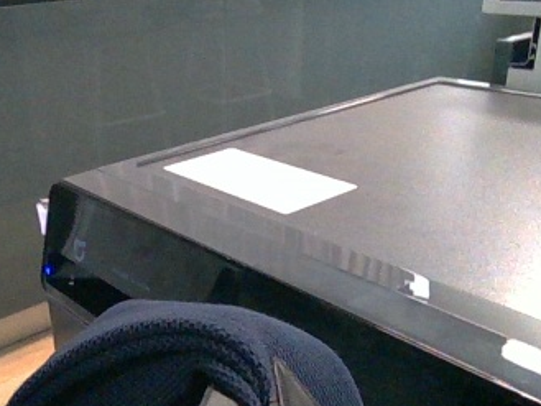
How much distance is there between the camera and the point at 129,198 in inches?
17.41

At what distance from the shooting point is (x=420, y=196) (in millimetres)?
464

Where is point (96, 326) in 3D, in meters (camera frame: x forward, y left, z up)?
(0.106, 0.029, -0.021)

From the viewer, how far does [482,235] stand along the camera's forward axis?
0.404 metres

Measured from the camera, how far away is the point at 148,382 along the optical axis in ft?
0.319

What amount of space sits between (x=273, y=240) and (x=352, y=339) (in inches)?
3.76

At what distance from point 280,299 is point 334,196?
140 millimetres

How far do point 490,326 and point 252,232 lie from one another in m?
0.146

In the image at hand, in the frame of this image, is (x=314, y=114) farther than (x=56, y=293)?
Yes

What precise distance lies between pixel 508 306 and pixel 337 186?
17.6cm

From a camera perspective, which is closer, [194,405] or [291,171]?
[194,405]

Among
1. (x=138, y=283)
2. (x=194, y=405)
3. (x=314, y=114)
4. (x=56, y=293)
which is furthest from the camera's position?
(x=314, y=114)

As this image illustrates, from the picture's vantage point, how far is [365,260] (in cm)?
36.2

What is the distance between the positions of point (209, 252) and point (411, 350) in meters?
0.133

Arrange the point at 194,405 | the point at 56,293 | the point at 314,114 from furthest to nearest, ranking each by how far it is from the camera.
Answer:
the point at 314,114
the point at 56,293
the point at 194,405

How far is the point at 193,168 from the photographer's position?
509mm

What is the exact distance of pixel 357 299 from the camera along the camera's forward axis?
1.049ft

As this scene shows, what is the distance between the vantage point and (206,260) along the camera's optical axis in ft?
1.217

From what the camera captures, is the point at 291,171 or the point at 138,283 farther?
the point at 291,171

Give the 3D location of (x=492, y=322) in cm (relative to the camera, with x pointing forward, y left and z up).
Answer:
(30.5, -9.8, -5.4)

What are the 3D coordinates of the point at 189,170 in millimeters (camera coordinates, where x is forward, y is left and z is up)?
(504, 63, 25)

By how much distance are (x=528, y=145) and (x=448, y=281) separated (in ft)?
0.932

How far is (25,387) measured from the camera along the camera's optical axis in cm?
10.6
